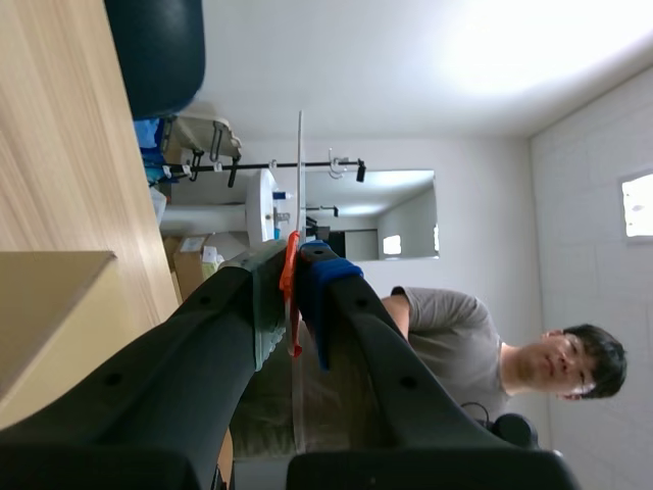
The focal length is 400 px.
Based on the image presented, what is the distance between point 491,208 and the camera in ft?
8.08

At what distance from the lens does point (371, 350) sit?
0.07 metres

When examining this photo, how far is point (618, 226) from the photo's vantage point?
1854 mm

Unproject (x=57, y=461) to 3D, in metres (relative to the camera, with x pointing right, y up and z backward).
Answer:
(-0.030, -0.024, -0.043)

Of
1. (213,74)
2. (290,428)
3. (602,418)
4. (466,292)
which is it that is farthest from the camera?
(466,292)

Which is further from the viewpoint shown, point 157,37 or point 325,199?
point 325,199

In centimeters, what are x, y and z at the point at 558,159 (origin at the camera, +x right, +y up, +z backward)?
(127.6, 46.8, -223.3)

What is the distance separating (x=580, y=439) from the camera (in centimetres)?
217.2

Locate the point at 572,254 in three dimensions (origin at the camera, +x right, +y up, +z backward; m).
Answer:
(1.310, -0.066, -2.157)

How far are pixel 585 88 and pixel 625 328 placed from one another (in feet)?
3.75

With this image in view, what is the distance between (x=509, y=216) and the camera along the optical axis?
2.46 meters

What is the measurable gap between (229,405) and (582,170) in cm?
241.3

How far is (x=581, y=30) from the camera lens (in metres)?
1.41

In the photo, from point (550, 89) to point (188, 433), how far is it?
2.21 m

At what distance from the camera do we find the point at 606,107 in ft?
6.20

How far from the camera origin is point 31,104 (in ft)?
0.99

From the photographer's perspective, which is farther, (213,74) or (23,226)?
(213,74)

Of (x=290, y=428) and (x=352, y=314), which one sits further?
(x=290, y=428)

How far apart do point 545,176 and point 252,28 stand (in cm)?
186.8

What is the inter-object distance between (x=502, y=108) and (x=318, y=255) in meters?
2.24

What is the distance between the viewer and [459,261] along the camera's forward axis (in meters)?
2.46

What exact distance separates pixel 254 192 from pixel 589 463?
2.33 meters

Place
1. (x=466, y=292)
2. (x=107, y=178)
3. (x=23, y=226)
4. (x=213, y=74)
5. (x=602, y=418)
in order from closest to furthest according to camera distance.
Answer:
(x=23, y=226)
(x=107, y=178)
(x=213, y=74)
(x=602, y=418)
(x=466, y=292)
